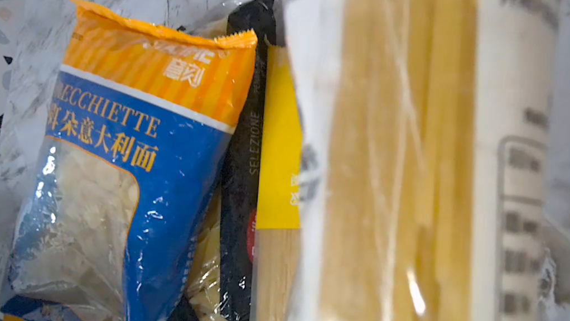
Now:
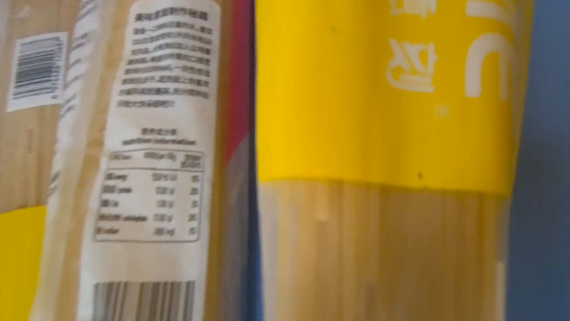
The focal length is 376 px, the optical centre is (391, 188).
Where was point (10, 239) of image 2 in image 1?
out of view
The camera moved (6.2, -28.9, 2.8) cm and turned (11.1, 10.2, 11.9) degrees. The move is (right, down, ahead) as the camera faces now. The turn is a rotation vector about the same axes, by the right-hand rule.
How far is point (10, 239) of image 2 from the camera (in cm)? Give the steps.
In image 1: out of view, so can't triangulate
Estimated depth ≈ 15.5 cm
